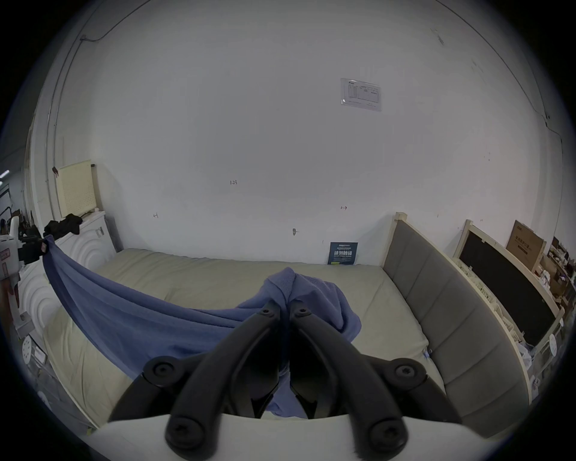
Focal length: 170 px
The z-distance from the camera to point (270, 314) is 0.09 m.
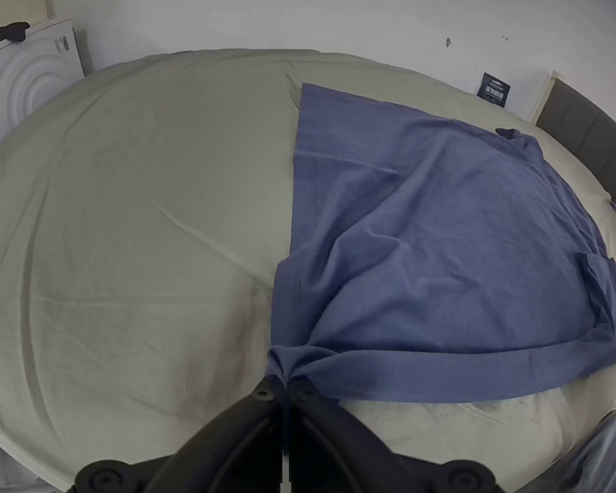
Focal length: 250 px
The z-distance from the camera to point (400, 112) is 0.37 m.
